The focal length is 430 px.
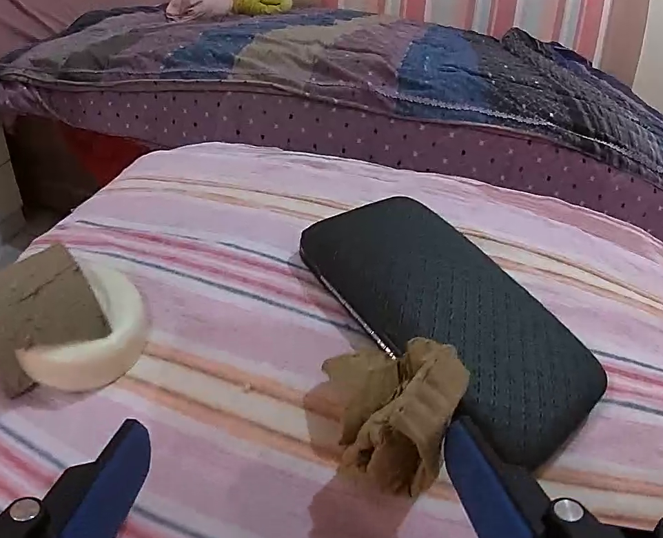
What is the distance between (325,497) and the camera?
12.4 centimetres

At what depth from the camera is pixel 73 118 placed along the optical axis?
0.833 m

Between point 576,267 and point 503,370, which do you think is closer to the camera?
point 503,370

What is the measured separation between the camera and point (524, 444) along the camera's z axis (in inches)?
5.31

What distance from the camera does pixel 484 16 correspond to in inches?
81.32

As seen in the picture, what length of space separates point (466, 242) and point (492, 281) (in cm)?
2.7

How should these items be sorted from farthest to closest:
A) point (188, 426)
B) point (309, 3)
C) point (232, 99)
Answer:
point (309, 3), point (232, 99), point (188, 426)

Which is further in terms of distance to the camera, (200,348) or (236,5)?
(236,5)

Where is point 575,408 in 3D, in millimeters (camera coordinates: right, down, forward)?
(101, 54, 147)

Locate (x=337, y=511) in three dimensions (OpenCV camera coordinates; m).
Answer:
(0.003, 0.077, 0.120)

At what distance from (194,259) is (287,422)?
3.99 inches

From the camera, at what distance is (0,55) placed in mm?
900

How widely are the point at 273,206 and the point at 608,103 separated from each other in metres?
0.885

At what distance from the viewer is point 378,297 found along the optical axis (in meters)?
0.181

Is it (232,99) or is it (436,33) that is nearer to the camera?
(232,99)

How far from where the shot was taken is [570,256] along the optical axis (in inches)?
9.12

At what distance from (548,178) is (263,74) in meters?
0.521

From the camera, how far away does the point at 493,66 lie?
795 mm

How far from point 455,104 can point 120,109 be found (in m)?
0.668

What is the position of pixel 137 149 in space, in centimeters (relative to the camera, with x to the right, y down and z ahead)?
(-42.0, -27.3, 84.8)

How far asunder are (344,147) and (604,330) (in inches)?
23.24

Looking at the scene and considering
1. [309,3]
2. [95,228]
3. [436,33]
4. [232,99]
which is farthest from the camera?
[309,3]

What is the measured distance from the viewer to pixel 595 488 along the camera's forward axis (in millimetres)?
132
